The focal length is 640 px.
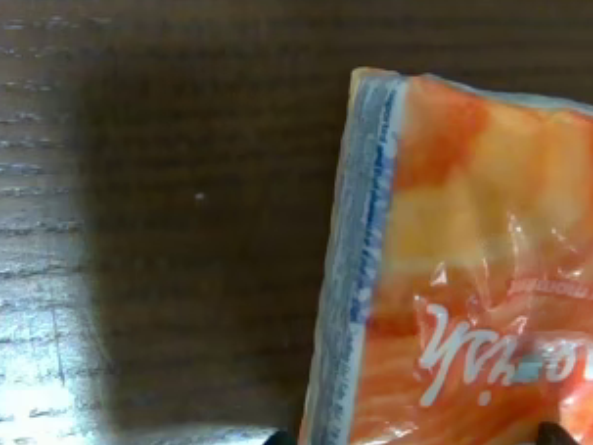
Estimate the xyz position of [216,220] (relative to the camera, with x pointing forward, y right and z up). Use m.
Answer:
(0.098, -0.011, 0.000)

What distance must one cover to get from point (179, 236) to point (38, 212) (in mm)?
19

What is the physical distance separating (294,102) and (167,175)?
2.1 cm

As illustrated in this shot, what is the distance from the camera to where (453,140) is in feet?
0.24

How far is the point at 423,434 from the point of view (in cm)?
8.1

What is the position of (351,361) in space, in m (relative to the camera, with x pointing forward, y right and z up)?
(0.079, 0.007, -0.017)

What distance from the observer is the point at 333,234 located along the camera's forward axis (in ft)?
0.32

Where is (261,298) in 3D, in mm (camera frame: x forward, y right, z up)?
(101, -5, -12)

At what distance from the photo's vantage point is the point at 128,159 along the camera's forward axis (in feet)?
0.31

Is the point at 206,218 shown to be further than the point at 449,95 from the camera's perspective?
Yes

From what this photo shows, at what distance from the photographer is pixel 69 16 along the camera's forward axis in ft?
0.30

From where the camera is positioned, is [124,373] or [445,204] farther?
[124,373]

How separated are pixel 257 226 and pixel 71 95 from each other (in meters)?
0.03

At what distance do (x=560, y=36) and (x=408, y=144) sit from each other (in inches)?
1.70

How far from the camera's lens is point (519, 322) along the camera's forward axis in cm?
8.0

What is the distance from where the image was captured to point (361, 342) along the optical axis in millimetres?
78

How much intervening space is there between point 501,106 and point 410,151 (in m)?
0.01

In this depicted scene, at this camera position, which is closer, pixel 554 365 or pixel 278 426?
pixel 554 365

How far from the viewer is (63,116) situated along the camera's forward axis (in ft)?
0.31

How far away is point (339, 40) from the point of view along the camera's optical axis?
0.10m
